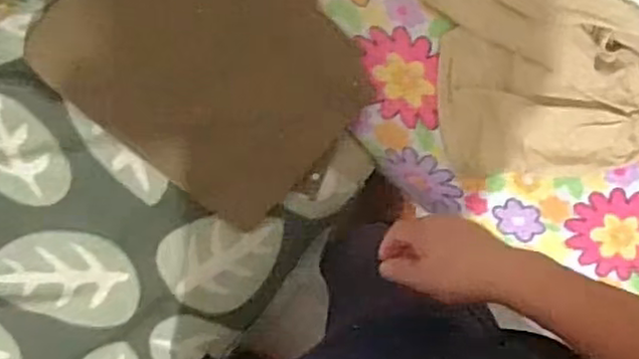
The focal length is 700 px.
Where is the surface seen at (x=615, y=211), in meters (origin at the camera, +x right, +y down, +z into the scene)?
(0.410, 0.045, 0.946)

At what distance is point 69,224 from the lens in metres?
0.90

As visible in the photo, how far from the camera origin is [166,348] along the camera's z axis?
92.2 centimetres

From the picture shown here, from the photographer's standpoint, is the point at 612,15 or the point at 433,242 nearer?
the point at 433,242

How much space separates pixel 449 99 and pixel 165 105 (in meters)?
0.37

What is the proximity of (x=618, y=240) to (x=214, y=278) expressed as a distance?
0.55 m

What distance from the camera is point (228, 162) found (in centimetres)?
90.4

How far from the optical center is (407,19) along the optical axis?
0.90 metres

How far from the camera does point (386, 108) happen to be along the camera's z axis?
92.0 cm

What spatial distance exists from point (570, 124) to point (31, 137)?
0.69m

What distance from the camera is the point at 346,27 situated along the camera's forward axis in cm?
89.3

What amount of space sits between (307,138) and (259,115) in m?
0.07

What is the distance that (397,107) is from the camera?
91.9 centimetres

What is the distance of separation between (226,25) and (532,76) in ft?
1.32

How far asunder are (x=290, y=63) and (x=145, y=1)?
192 mm

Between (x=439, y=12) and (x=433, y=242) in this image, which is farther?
(x=439, y=12)

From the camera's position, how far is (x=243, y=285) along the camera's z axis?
3.040 ft

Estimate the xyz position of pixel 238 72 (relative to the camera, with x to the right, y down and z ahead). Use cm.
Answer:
(-10.1, -13.6, 88.9)

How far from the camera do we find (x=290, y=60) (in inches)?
35.27

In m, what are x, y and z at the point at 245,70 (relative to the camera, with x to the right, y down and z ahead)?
(-0.094, -0.139, 0.890)

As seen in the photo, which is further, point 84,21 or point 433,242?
point 84,21
